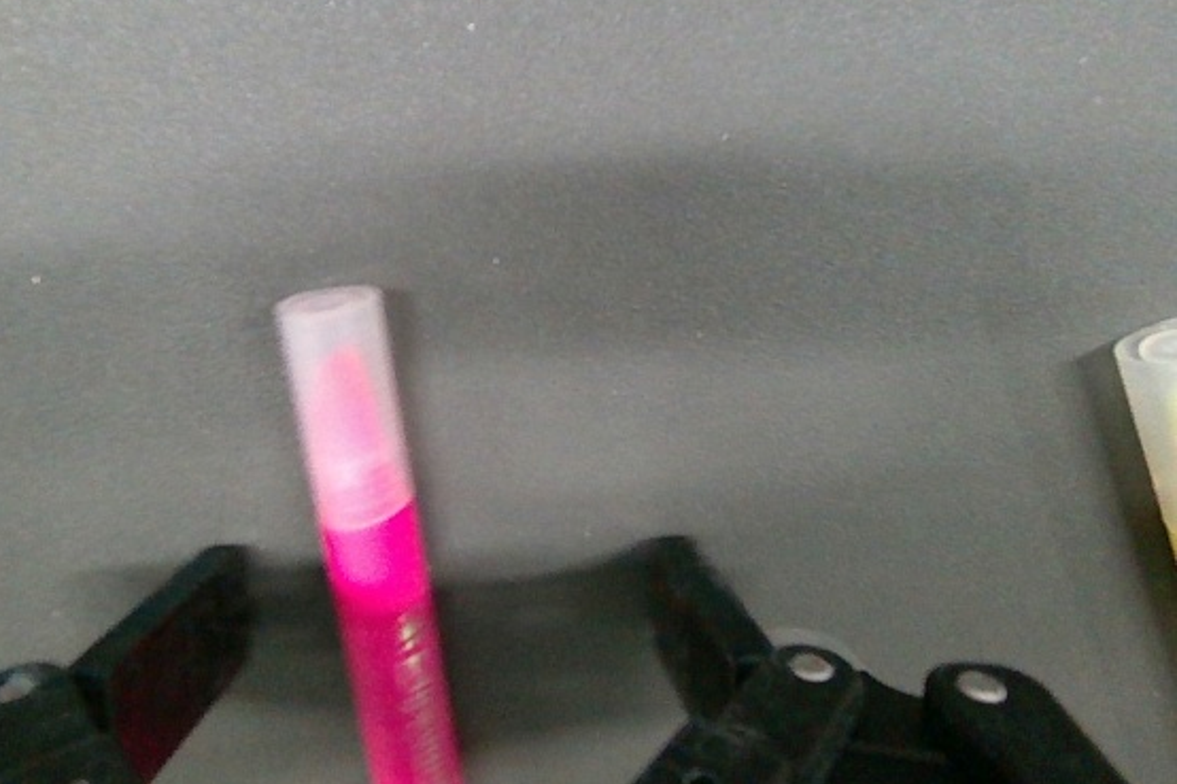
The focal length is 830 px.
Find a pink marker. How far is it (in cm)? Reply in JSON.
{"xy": [366, 532], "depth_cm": 12.9}
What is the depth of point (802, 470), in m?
0.141
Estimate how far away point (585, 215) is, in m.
0.128
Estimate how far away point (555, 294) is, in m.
0.132
